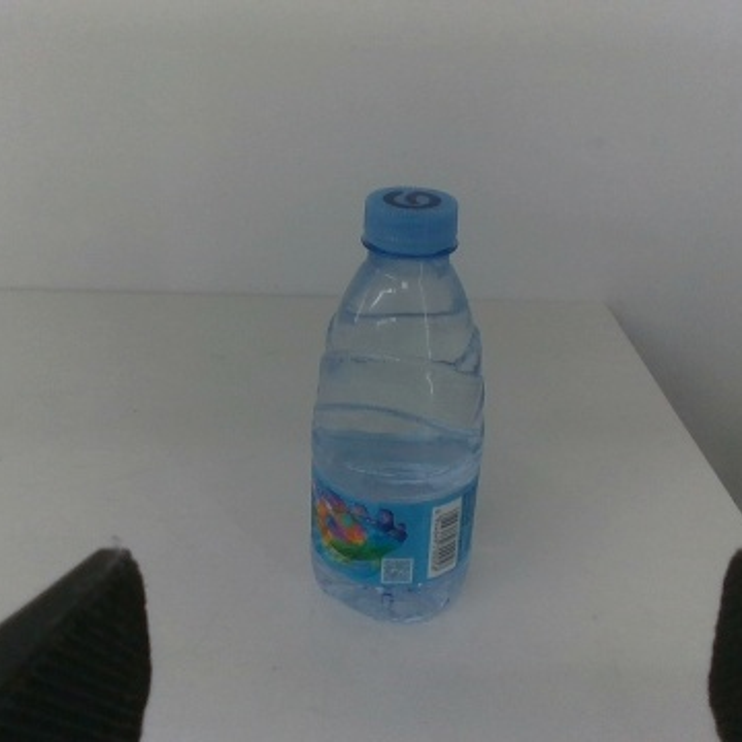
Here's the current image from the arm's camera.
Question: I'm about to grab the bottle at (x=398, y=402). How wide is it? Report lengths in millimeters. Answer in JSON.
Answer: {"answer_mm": 61}

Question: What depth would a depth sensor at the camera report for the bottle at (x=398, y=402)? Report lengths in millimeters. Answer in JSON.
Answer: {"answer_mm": 327}

